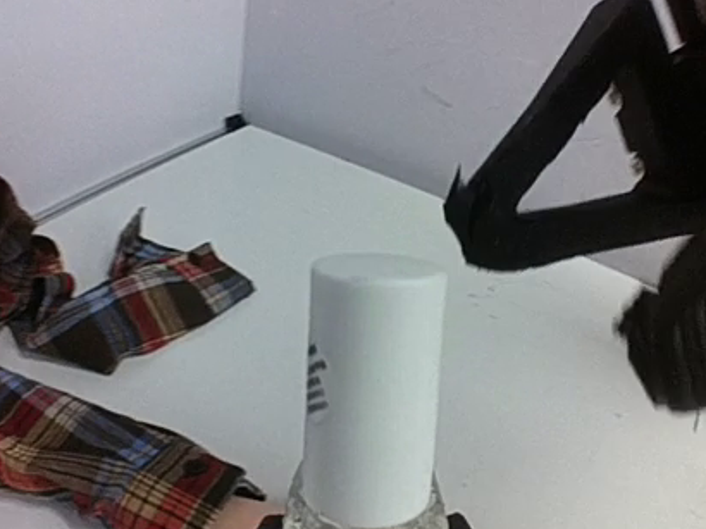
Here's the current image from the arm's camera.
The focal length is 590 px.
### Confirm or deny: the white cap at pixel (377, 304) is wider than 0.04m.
no

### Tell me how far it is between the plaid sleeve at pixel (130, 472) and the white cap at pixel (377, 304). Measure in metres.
0.278m

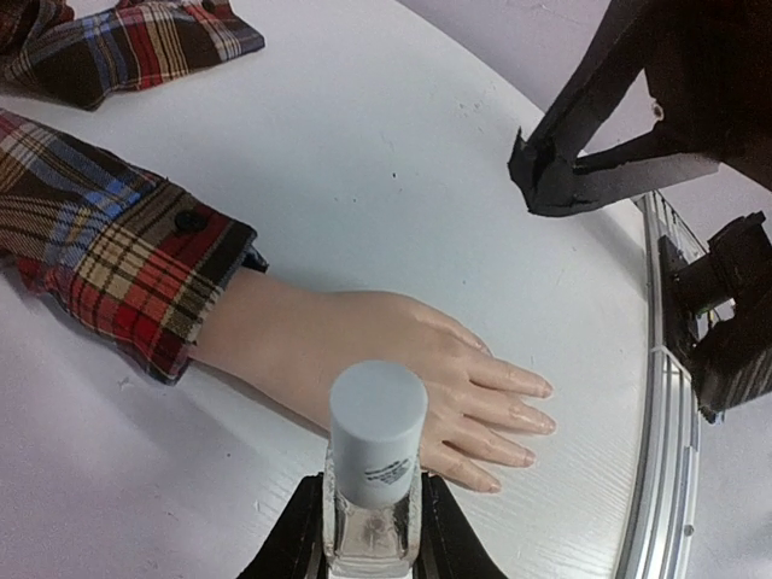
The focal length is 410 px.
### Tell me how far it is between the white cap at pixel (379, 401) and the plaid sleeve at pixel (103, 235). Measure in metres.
0.124m

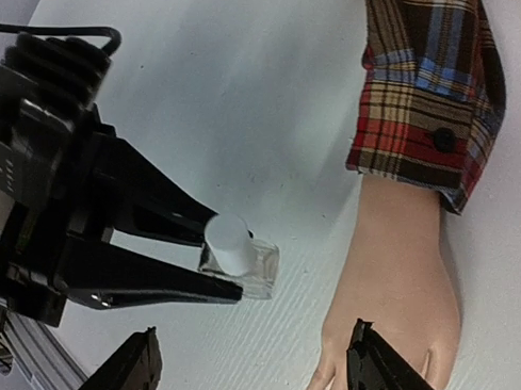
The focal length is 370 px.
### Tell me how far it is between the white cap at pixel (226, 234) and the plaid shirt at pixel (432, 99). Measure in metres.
0.130m

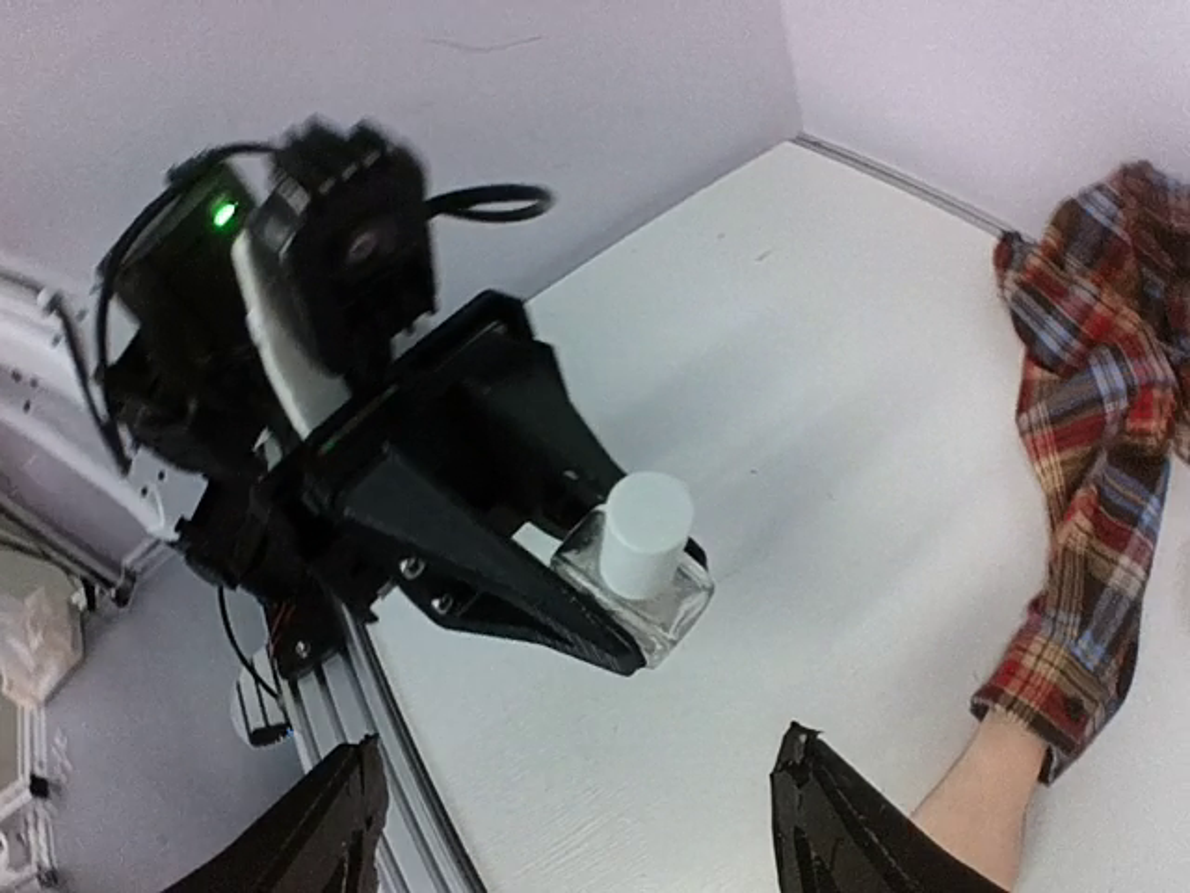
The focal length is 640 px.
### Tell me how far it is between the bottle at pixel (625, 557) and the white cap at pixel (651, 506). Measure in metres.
0.012m

